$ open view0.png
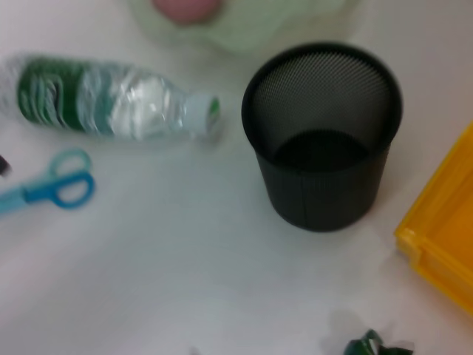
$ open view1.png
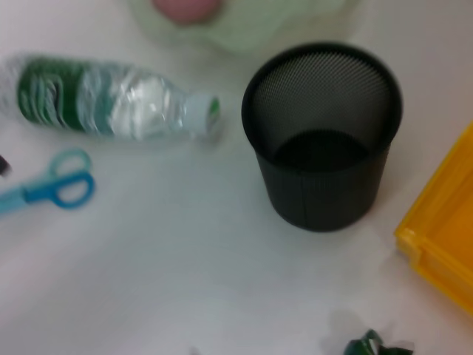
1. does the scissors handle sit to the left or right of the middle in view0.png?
left
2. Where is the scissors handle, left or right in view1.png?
left
